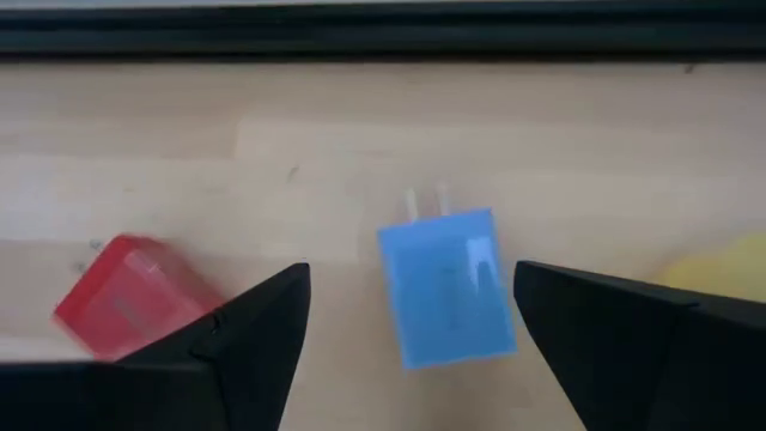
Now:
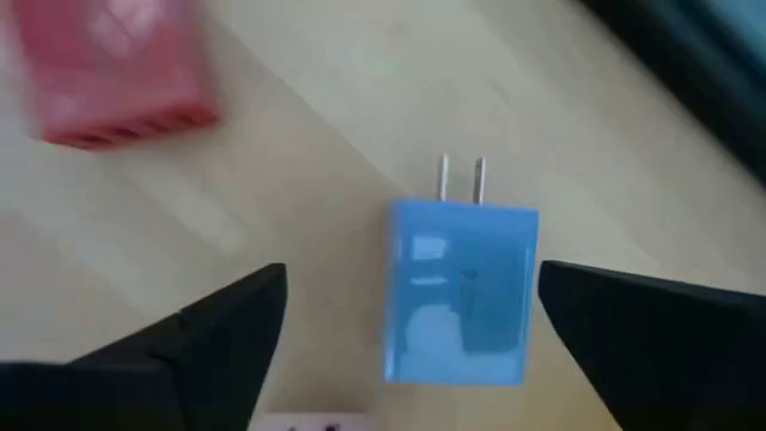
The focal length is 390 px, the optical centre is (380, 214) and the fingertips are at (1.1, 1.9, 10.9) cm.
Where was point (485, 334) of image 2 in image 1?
[471, 315]
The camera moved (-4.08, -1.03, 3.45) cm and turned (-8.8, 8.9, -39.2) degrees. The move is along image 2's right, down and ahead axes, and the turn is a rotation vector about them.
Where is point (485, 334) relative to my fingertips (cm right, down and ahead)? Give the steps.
In image 1: (471, 315)
Lens distortion: small
Corrected for the turn = (471, 315) rotated by (8.8, -8.9, 39.2) degrees = (351, 270)
Parallax in x = 351 - 485 = -134 px
Pixels from centre = 351 - 380 = -29 px
Depth = (focal length * move right - pixels from centre * move ahead) / parallax = (390 * (-4.08) - (-29) * 3.45) / (-134) = (-1591.2 - (-100.05)) / (-134) = -1491.15 / (-134) = 11.1 cm
Right of the camera = (x - centre x) * depth / focal length = (485 - 380) * 11.1 / 390 = 3.0 cm
Down from the camera = (y - centre y) * depth / focal length = (334 - 214) * 11.1 / 390 = 3.4 cm
From the fingertips = (right, down, depth) - fingertips = (3.0, 3.4, 11.1) - (1.1, 1.9, 10.9) = (1.9, 1.5, 0.2) cm
Would the fingertips close on that exact spot? maybe
